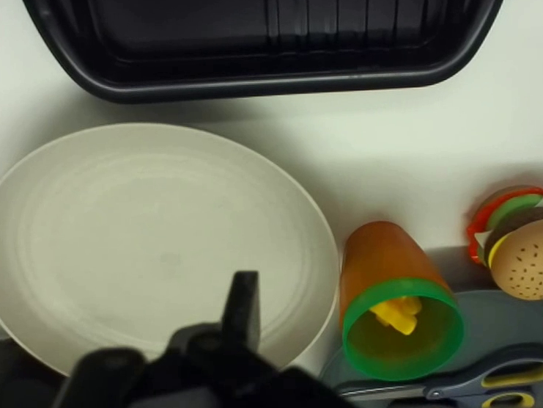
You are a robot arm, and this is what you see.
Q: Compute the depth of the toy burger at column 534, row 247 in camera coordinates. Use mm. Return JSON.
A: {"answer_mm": 343}
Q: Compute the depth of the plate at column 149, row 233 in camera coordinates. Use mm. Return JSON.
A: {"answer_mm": 396}
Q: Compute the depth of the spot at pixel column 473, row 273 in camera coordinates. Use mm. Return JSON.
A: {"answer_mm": 425}
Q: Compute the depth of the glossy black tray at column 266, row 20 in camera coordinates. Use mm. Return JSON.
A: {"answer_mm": 318}
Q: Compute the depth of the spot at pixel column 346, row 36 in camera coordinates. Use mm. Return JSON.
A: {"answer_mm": 322}
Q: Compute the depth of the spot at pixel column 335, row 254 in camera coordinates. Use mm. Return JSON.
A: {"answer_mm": 371}
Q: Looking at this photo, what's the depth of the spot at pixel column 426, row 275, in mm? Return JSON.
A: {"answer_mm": 329}
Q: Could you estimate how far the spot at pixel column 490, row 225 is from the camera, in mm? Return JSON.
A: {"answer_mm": 372}
